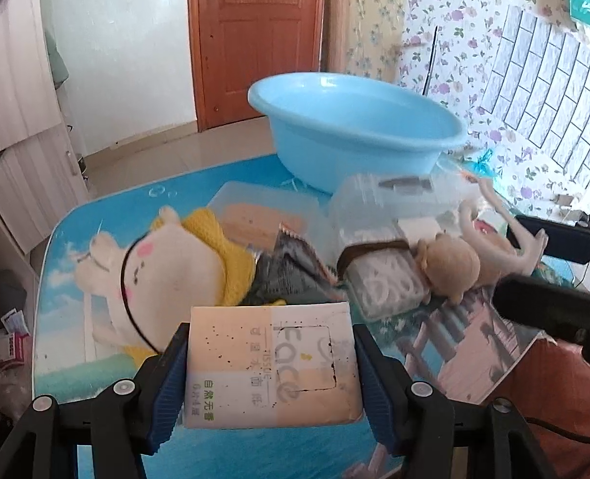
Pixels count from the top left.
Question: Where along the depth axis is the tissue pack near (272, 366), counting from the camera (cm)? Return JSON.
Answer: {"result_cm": 9.3}

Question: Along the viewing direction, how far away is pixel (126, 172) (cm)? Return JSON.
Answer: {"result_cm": 128.8}

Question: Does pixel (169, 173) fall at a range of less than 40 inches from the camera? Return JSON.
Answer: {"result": false}

